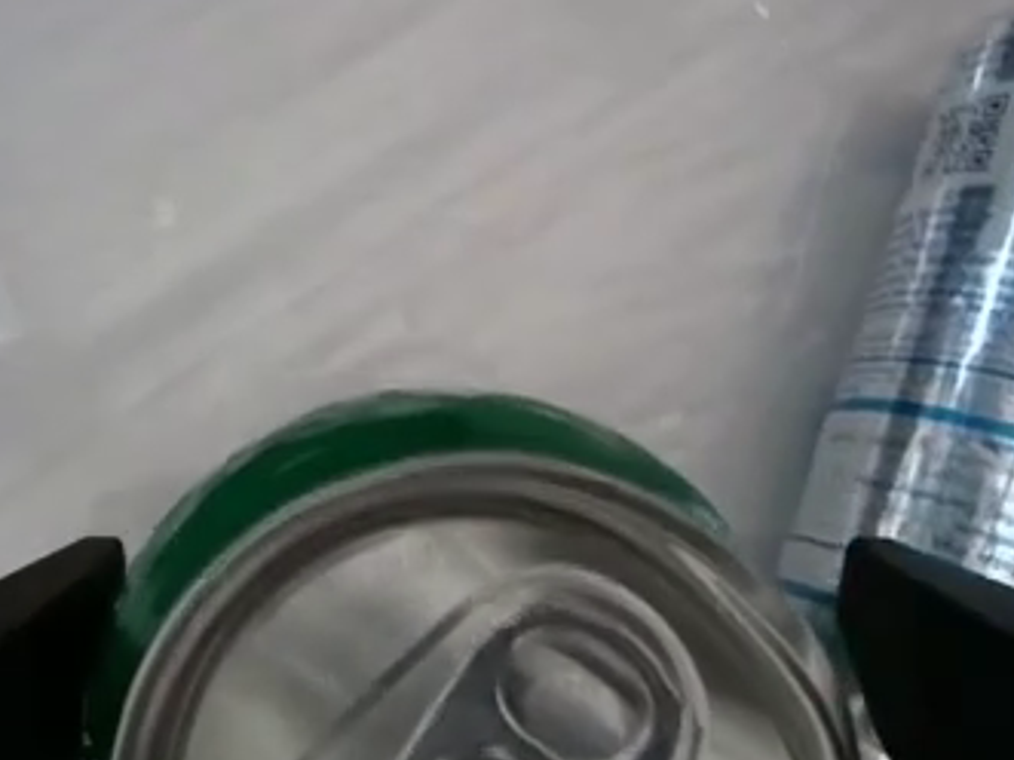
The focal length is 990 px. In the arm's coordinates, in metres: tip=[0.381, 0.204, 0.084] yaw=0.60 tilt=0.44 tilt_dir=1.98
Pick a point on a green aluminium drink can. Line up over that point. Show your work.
Green aluminium drink can: at (473, 727)
Spot straight below the gripper: (474, 577)
Error right in the image: about -0.004 m
Error up in the image: about -0.012 m
Image right, in the arm's axes = (cos(yaw), sin(yaw)) = (cos(0.60), sin(0.60)) = (0.825, 0.565)
Image up, in the arm's axes = (-sin(yaw), cos(yaw)) = (-0.565, 0.825)
Move = error right * image right + error up * image up = -0.004 * (0.825, 0.565) + (-0.012) * (-0.565, 0.825) = (0.003, -0.012) m
New position = tip + move = (0.381, 0.204) + (0.003, -0.012) = (0.384, 0.192) m
Length of the move = sqrt(0.003^2 + (-0.012)^2) = 0.012 m
Lined up to begin with (within 0.02 m)? 0.012 < 0.02, so yes
